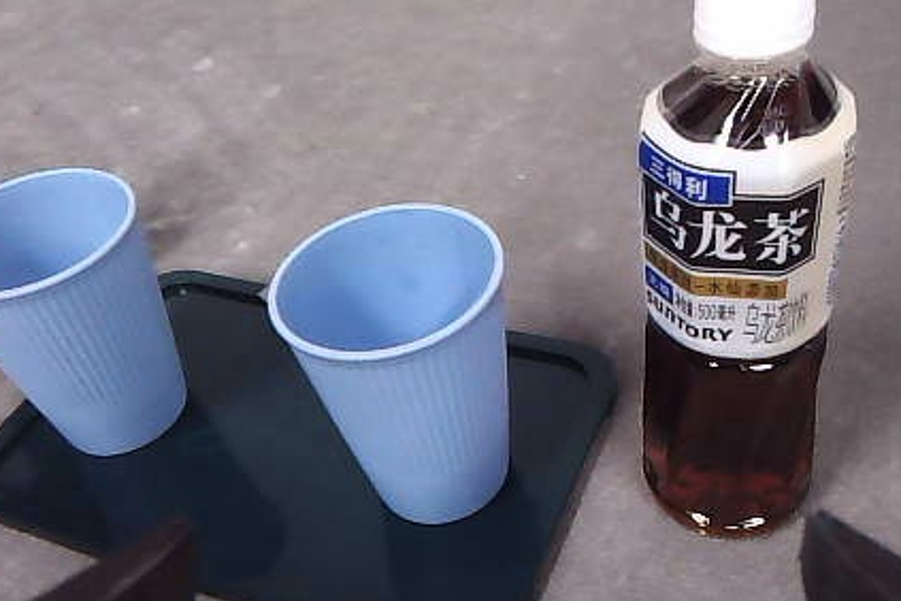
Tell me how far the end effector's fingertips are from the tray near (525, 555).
25.1 cm
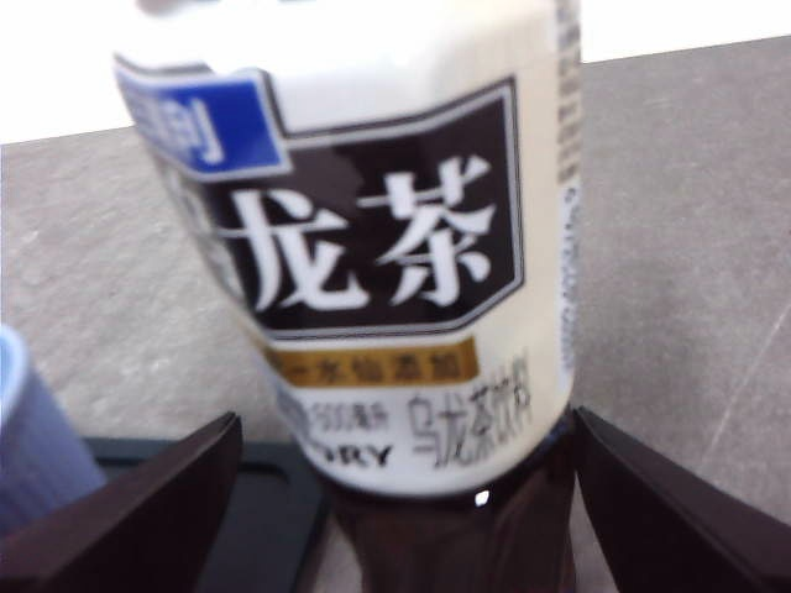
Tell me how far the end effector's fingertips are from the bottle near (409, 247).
7.0 cm
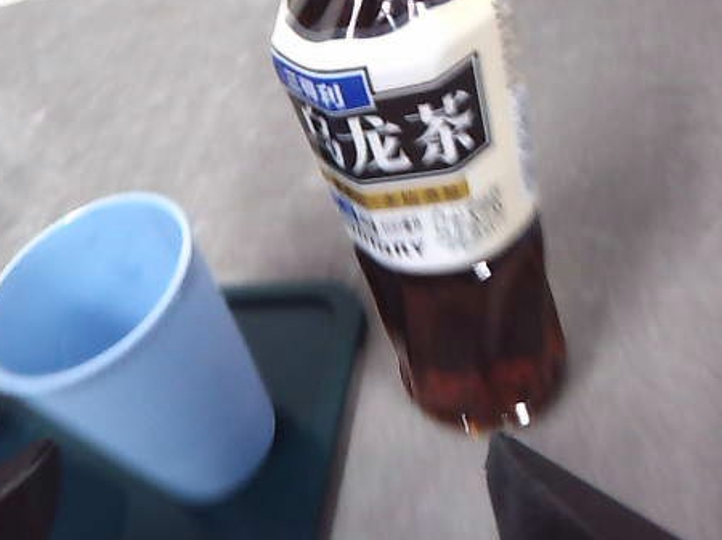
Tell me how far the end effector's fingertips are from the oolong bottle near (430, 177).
8.7 cm
